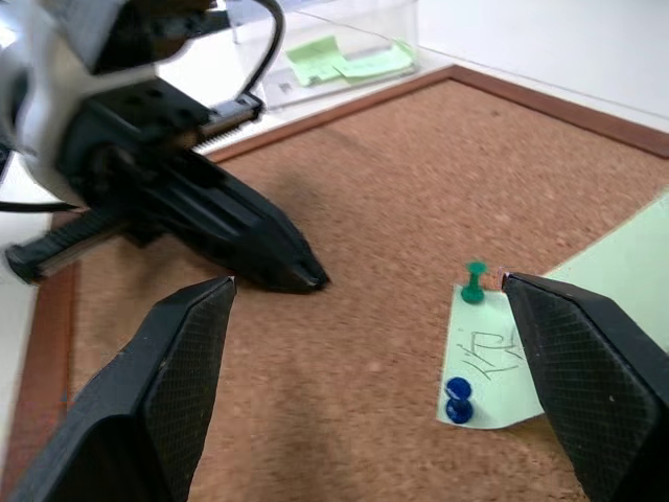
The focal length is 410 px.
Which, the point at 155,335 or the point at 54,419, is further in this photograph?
the point at 54,419

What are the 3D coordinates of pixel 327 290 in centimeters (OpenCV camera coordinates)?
(-0.1, 1.5, 15.7)

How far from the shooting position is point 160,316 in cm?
7.4

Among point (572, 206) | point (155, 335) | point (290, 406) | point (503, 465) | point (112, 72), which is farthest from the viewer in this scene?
point (572, 206)

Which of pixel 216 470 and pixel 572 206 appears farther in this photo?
pixel 572 206

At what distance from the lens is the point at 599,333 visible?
68 mm

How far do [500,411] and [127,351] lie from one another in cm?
9.6

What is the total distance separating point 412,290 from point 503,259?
3.7 centimetres

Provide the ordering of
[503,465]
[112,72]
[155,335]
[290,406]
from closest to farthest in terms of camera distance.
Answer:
[155,335], [503,465], [290,406], [112,72]

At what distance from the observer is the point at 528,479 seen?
0.320 feet

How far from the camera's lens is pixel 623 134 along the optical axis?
7.87 inches

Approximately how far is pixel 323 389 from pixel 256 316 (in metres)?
0.042

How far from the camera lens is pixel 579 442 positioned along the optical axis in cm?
7.2

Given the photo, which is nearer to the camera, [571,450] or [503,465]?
[571,450]

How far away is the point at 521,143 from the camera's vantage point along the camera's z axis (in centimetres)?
21.3

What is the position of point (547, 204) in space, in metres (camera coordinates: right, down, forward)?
(0.093, -0.020, 0.173)

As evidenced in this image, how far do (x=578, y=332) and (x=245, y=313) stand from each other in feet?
0.373

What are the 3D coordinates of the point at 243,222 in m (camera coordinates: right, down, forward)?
(-0.032, -0.011, 0.151)

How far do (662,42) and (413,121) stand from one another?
0.216 meters

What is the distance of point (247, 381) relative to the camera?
0.133 m

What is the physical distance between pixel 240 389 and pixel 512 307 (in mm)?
86

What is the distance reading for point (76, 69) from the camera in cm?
14.3

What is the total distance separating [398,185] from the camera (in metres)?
0.203
